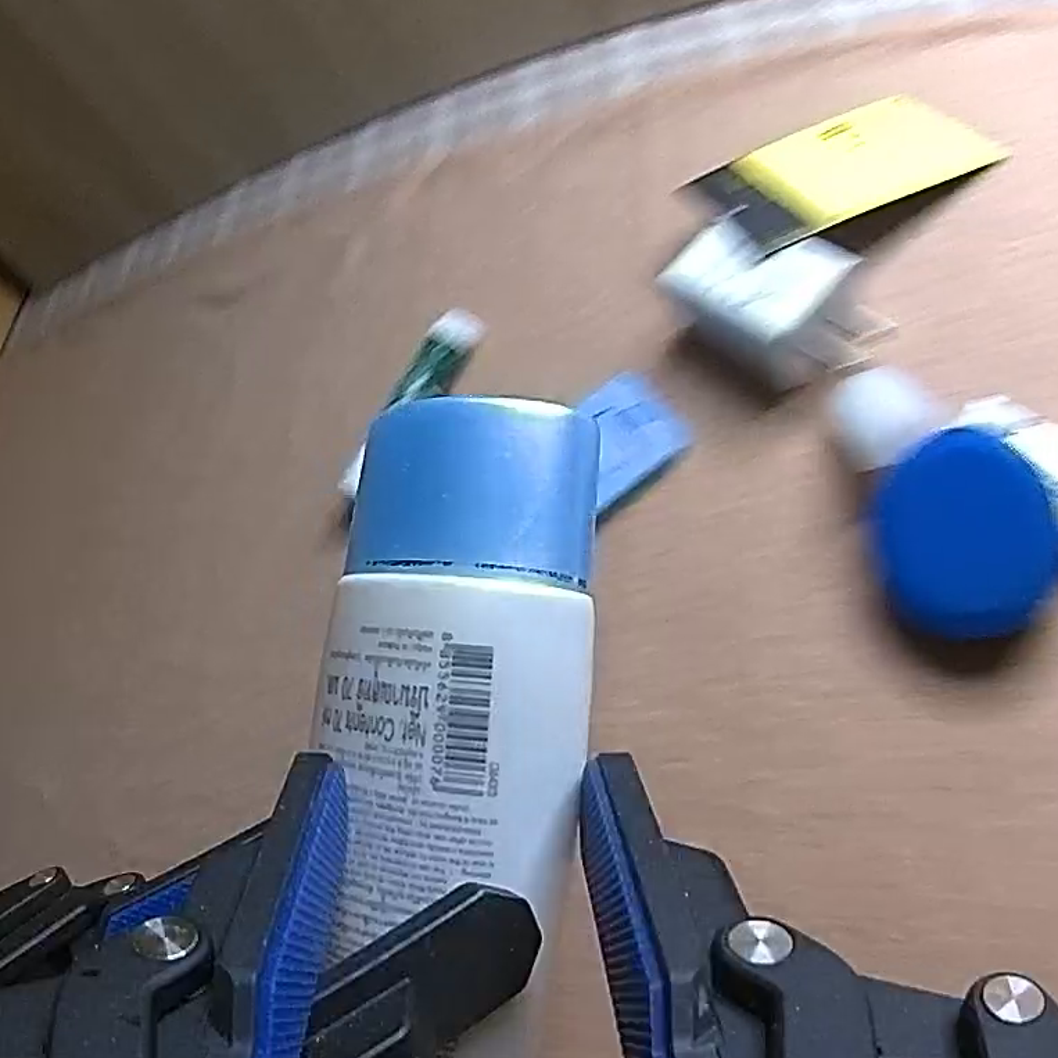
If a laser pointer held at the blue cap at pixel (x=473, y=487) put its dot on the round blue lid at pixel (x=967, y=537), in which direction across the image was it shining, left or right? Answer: right
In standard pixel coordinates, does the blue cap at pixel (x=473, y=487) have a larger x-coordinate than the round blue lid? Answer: no
